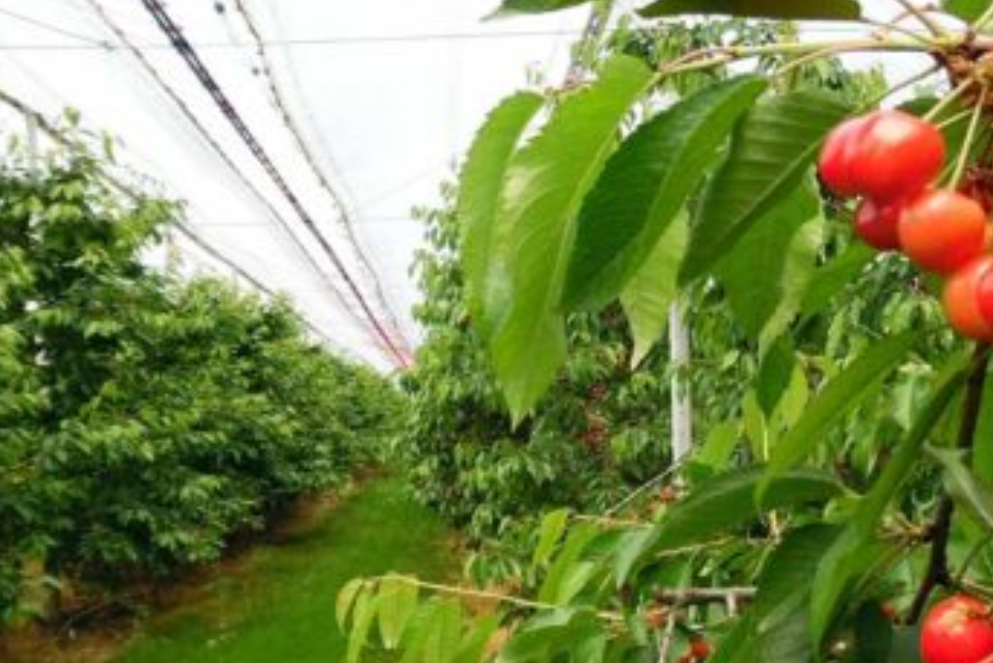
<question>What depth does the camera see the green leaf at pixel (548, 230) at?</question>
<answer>Roughly 0.318 meters.</answer>
